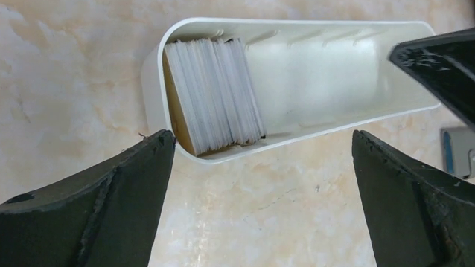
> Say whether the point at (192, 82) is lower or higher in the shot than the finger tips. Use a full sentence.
In the shot, the point at (192, 82) appears higher than the finger tips.
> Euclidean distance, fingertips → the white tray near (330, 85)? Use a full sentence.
Measured at the fingertips, my distance to the white tray near (330, 85) is 260 mm.
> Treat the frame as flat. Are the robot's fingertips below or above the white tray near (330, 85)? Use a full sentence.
In the frame, the robot's fingertips are below the white tray near (330, 85).
